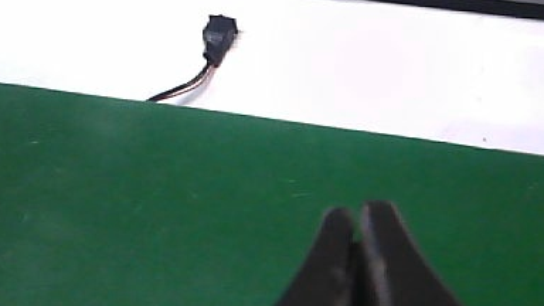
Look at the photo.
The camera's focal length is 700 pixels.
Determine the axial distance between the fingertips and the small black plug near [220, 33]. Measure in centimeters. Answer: 38.4 centimeters
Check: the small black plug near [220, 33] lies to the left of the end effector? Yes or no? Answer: yes
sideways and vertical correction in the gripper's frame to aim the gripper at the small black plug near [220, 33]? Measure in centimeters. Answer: 10.2 centimeters to the left, then 8.1 centimeters down
